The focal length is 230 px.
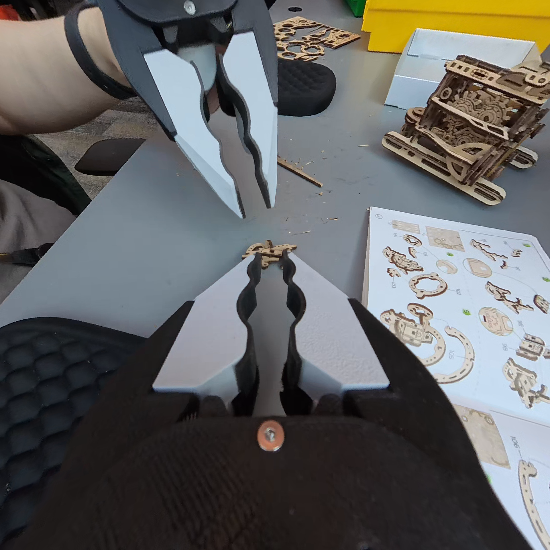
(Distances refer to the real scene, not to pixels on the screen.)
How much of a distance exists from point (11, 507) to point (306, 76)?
0.480 metres

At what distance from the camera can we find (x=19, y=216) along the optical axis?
248 millimetres

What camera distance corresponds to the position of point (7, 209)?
0.245m

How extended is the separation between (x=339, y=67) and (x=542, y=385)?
0.482 meters

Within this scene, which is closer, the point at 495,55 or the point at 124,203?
the point at 124,203

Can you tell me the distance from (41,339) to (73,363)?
30 mm

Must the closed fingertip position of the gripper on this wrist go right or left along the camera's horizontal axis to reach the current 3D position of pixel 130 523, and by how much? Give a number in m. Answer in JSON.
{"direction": "left", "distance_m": 0.023}

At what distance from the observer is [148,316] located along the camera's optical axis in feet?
0.577

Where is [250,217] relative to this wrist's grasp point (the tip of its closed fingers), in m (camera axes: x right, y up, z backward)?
(-0.022, 0.042, -0.071)

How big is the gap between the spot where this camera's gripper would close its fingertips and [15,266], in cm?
24.9

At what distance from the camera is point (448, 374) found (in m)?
0.144

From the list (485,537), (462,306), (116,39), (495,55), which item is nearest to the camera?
(485,537)

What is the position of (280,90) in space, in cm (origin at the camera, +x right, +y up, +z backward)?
(0.7, 24.6, -30.8)

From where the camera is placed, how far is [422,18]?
36.2 centimetres

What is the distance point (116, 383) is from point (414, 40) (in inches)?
23.40

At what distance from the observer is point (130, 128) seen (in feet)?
5.208

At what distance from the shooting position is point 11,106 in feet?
0.807

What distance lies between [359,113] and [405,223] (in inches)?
7.85

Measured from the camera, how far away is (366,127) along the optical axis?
297 millimetres

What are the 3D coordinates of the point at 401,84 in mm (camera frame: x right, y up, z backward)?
(162, 244, -295)

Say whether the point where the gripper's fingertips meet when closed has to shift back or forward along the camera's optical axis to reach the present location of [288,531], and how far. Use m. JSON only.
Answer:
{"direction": "back", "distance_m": 0.115}

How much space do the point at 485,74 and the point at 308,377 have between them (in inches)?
11.39

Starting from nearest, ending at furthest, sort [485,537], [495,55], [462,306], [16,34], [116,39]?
1. [485,537]
2. [116,39]
3. [462,306]
4. [16,34]
5. [495,55]

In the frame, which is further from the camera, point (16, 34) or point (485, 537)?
point (16, 34)

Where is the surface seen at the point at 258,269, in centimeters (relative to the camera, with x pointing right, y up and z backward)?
(-0.9, 0.3, -12.8)

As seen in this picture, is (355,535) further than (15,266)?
No

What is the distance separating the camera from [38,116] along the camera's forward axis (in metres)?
0.256
